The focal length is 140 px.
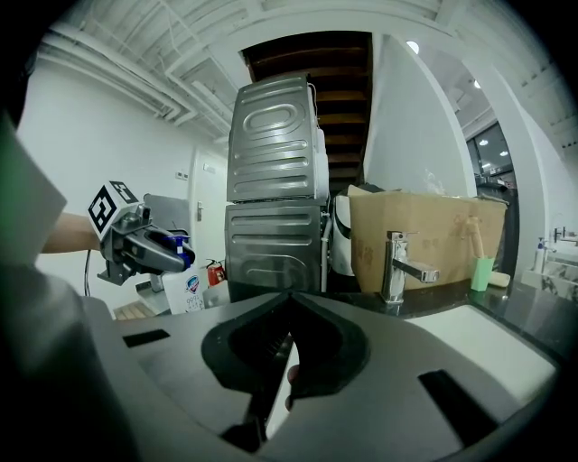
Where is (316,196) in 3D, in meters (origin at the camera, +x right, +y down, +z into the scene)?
(0.121, -0.145, 0.613)

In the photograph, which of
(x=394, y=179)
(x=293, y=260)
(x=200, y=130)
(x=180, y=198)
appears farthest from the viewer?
(x=200, y=130)

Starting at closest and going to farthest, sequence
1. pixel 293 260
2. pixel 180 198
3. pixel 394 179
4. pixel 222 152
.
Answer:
pixel 293 260 → pixel 394 179 → pixel 180 198 → pixel 222 152

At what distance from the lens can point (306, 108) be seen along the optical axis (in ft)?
1.92

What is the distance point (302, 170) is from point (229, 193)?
1.292 ft

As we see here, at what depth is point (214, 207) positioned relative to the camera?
7.880 feet

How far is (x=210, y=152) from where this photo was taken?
7.272 feet

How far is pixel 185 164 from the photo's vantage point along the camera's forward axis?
5.681ft

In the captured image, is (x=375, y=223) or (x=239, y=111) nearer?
(x=375, y=223)

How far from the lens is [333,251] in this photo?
4.253ft

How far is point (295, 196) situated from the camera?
61.1 centimetres

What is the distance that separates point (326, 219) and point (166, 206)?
1.87 metres

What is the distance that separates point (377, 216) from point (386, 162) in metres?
1.33

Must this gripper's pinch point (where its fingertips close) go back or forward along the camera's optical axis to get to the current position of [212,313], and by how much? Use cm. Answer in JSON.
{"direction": "back", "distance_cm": 4.9}

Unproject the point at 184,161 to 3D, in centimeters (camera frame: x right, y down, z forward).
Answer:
(-165.6, -103.3, 170.9)

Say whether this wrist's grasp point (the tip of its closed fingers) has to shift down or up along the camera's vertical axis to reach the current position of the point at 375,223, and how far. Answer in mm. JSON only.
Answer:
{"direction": "up", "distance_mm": 67}

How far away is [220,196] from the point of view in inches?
100.77

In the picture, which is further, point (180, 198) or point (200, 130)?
point (200, 130)

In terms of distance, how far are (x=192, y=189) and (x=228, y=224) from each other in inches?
72.69

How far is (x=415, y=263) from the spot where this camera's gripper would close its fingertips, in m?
0.26

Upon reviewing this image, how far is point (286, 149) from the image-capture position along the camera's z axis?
0.61 meters

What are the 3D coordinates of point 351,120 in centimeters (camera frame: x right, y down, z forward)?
(73.3, -127.9, 130.0)

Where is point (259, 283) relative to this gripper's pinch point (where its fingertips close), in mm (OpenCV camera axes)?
(-151, 239, 563)

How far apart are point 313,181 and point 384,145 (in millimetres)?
1322

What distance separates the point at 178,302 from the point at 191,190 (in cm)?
234.8

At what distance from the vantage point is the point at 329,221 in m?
0.67

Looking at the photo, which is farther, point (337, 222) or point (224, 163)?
point (224, 163)
